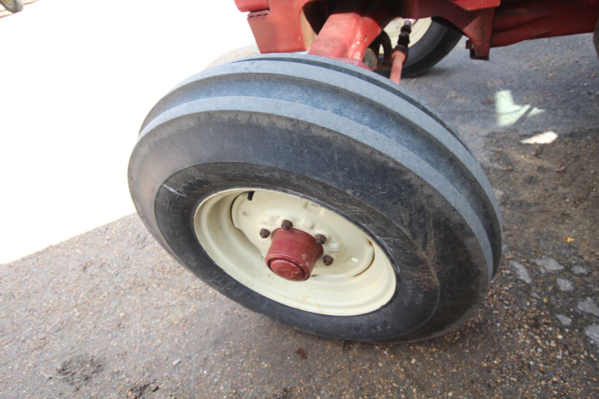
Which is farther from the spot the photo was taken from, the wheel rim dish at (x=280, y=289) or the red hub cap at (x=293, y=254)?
The wheel rim dish sits farther back.

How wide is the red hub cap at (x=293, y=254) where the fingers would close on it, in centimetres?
Just about 9.5 cm.

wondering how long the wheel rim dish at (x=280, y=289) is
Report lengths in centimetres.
About 44.0 cm.

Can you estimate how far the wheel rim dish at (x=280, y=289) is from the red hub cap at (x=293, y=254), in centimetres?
I'd say 18.8 cm.

